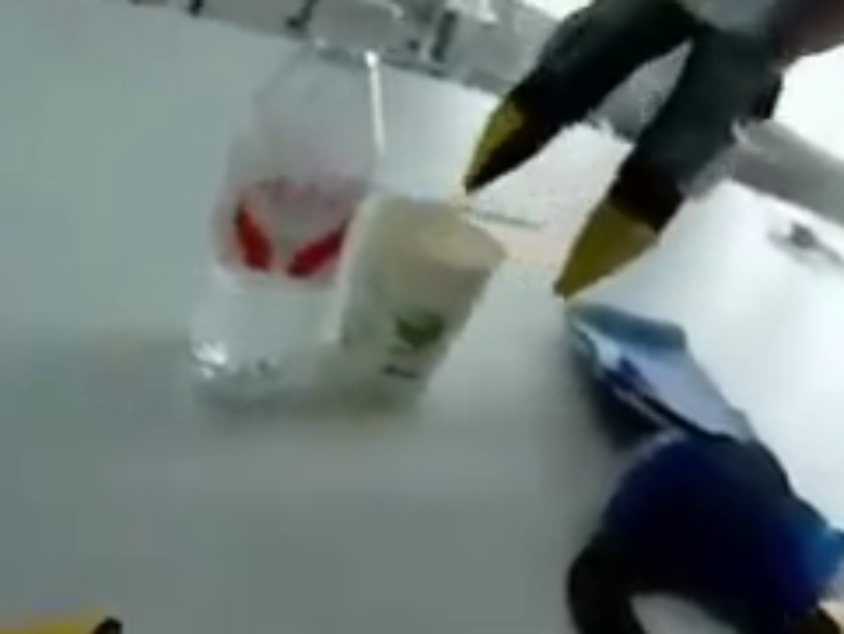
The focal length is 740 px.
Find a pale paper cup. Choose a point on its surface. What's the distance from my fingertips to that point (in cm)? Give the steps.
Where the fingertips would meet: at (425, 596), depth ~ 12.4 cm
Pale paper cup: at (425, 260), depth ~ 32.5 cm
Forward = object depth - fingertip depth = 32.5 - 12.4 = 20.1 cm
Right of the fingertips ~ -0.4 cm
Down from the fingertips ~ -7.2 cm
Total distance = sqrt(forward**2 + right**2 + down**2) = sqrt(20.1**2 + (-0.4)**2 + (-7.2)**2) = 21.4 cm
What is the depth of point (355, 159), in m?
0.28
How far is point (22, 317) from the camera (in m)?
0.30
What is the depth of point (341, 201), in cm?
28.5
